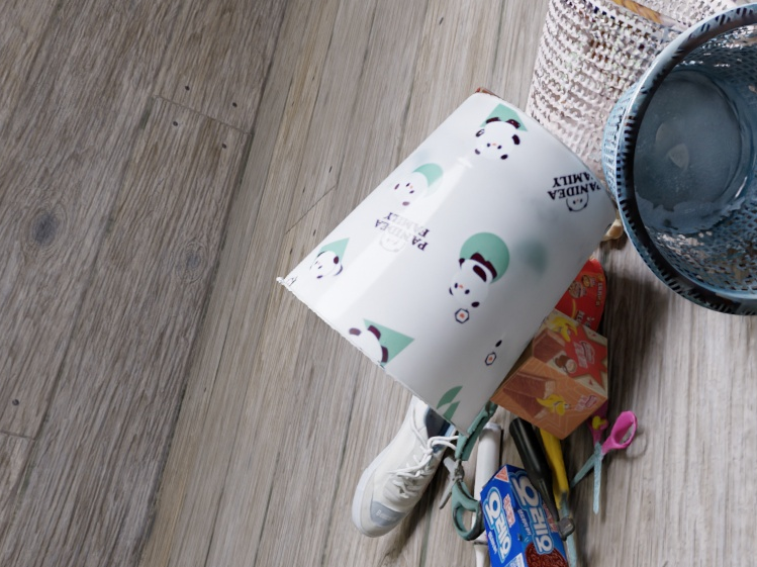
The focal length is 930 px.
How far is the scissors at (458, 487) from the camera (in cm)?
105.6
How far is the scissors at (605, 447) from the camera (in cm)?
90.6
